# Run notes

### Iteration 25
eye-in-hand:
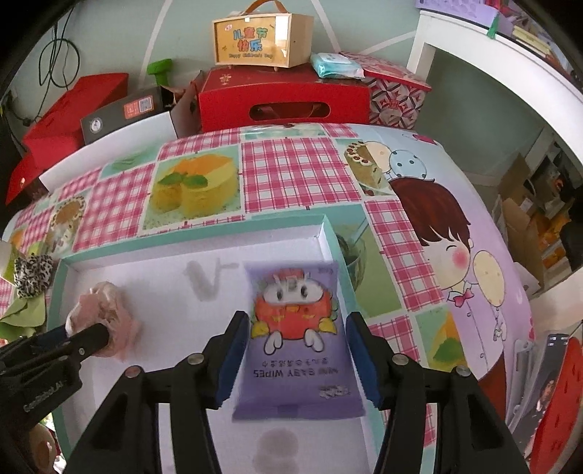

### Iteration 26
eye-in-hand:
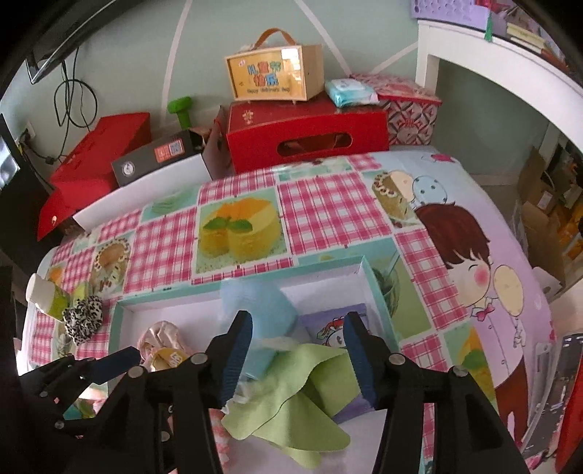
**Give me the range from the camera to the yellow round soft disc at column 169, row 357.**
~15cm.

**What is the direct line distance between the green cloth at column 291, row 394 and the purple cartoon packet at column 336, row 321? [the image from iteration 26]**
~7cm.

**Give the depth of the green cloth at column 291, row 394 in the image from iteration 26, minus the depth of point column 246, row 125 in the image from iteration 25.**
-21cm.

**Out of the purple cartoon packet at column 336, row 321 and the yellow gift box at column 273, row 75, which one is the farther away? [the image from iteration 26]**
The yellow gift box.

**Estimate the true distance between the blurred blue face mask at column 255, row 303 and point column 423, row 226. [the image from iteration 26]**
~22cm.

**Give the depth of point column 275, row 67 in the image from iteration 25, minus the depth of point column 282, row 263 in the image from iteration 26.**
10cm.

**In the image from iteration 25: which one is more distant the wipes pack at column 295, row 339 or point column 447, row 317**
Point column 447, row 317.

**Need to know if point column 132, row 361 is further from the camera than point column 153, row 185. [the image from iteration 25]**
No.

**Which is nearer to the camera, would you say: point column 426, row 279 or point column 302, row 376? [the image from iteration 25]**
Point column 302, row 376.

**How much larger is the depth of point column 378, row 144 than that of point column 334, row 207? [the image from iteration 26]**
~13cm.

